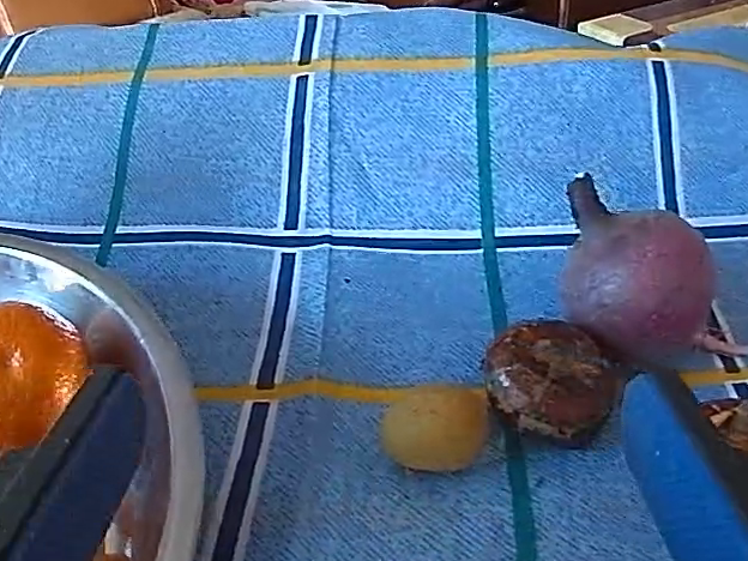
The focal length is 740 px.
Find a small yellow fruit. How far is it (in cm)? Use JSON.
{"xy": [434, 428], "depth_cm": 19.0}
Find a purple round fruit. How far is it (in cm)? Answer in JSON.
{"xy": [638, 282], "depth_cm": 20.8}
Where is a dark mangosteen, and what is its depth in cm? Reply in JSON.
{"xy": [552, 381], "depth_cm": 19.6}
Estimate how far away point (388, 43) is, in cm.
32.6
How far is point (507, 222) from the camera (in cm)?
29.3
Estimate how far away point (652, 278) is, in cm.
20.7
